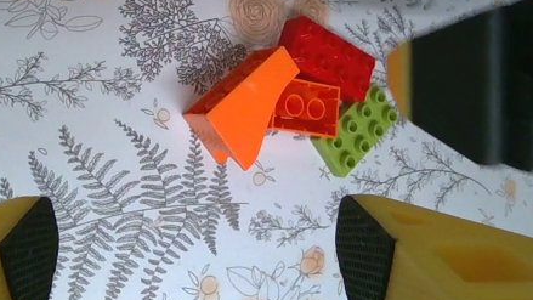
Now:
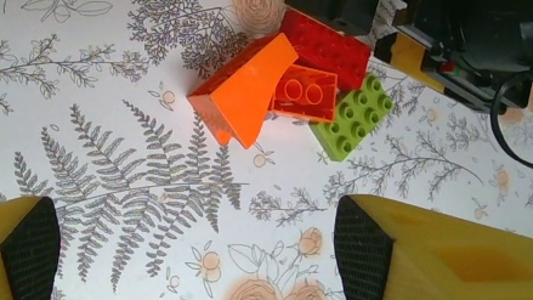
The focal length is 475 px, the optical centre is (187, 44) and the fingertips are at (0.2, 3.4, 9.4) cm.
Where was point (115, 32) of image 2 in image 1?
[106, 47]
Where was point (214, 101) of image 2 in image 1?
[211, 119]
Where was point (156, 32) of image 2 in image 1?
[149, 46]
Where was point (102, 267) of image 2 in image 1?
[95, 296]
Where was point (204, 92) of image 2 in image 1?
[200, 110]
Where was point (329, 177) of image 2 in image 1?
[332, 193]
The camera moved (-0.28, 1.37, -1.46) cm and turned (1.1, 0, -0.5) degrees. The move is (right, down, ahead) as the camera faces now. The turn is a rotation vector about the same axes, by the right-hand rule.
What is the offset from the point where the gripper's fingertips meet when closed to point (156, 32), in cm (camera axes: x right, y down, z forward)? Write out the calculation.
Same point in image 1: (149, 46)
Lens distortion: small
Without the rotation = (149, 46) rotated by (-1.1, 0, 0.5) degrees = (149, 55)
Disparity in y = 55 - 32 = 23 px
Pixels from centre = 55 - 44 = 11 px
Depth = (focal length × move down - pixels from centre × move ahead) / disparity = (475 × 1.37 - 11 × (-1.46)) / 23 = (650.75 - (-16.06)) / 23 = 666.81 / 23 = 29.0 cm
Right of the camera = (x - centre x) × depth / focal length = (156 - 187) × 29.0 / 475 = -1.9 cm
Down from the camera = (y - centre y) × depth / focal length = (32 - 44) × 29.0 / 475 = -0.7 cm
From the fingertips = (right, down, depth) - fingertips = (-1.9, -0.7, 29.0) - (0.2, 3.4, 9.4) = (-2.1, -4.1, 19.6) cm
Between the fingers? no
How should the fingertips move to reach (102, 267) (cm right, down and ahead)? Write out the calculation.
Same point in image 1: (95, 296)
Lens distortion: small
Without the rotation = (95, 296) rotated by (-1.1, 0, 0.5) degrees = (92, 307)
Disparity in y = 307 - 267 = 40 px
Pixels from centre = 307 - 44 = 263 px
Depth = (focal length × move down - pixels from centre × move ahead) / disparity = (475 × 1.37 - 263 × (-1.46)) / 40 = (650.75 - (-383.98)) / 40 = 1034.73 / 40 = 25.9 cm
Right of the camera = (x - centre x) × depth / focal length = (102 - 187) × 25.9 / 475 = -4.6 cm
Down from the camera = (y - centre y) × depth / focal length = (267 - 44) × 25.9 / 475 = 12.2 cm
From the fingertips = (right, down, depth) - fingertips = (-4.6, 12.2, 25.9) - (0.2, 3.4, 9.4) = (-4.8, 8.8, 16.5) cm
Between the fingers? no
